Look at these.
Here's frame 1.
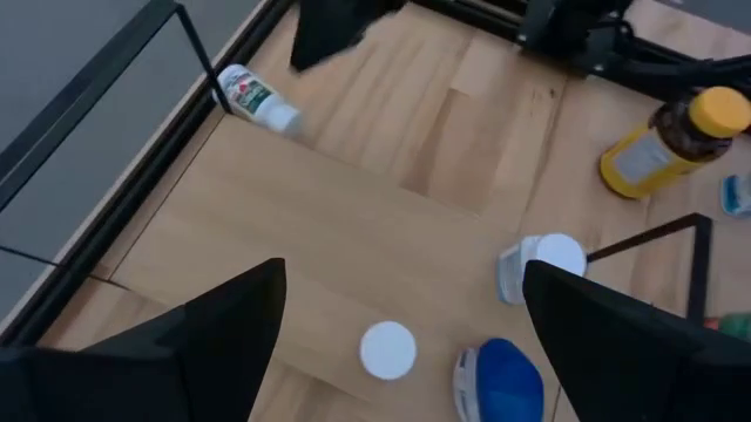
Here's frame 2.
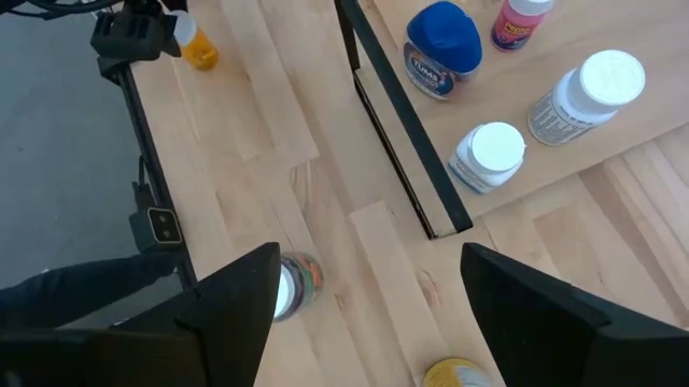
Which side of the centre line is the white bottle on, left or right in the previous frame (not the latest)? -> left
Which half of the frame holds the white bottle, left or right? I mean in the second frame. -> right
